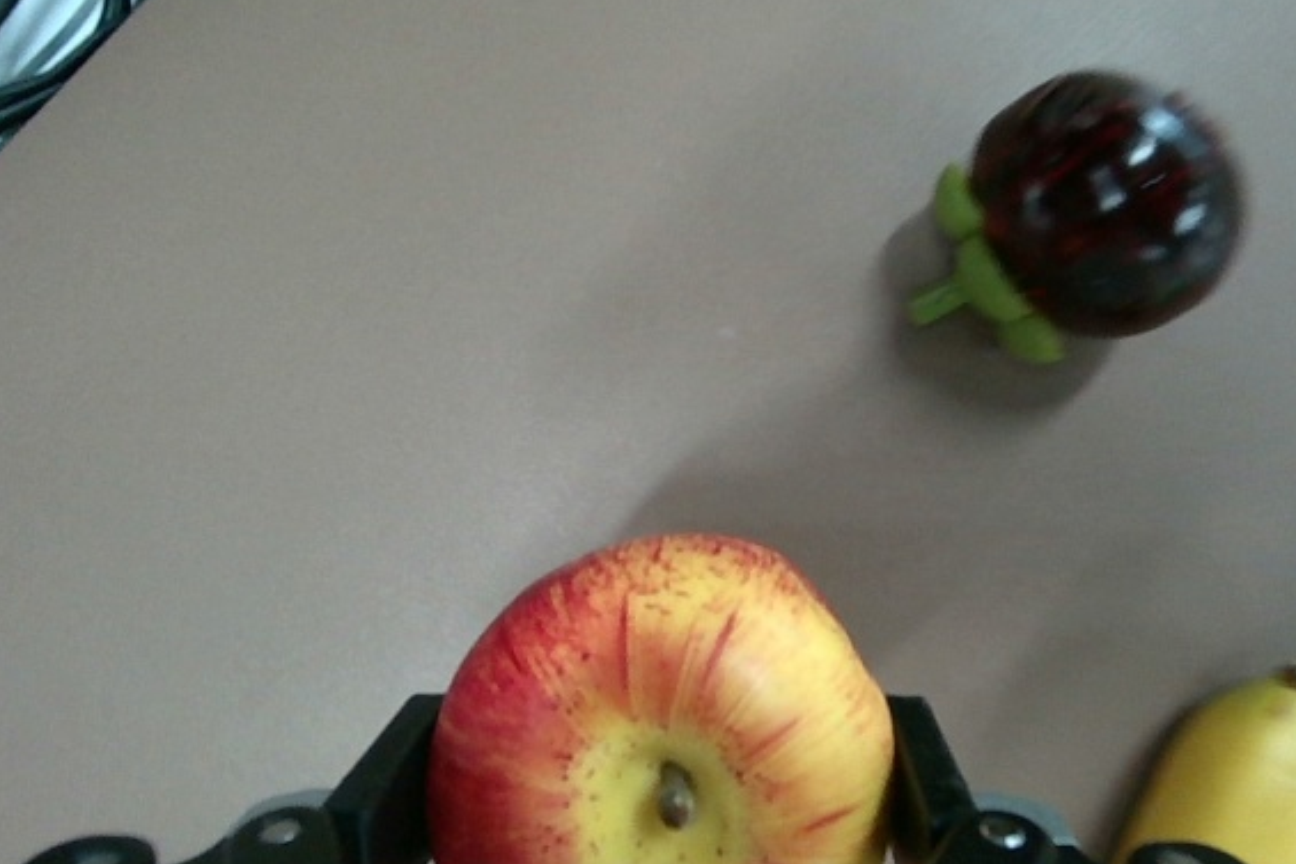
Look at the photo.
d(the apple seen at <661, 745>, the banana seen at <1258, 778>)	15.4 cm
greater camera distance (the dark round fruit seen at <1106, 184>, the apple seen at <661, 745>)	the dark round fruit
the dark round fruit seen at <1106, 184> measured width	5.1 cm
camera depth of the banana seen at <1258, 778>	20.0 cm
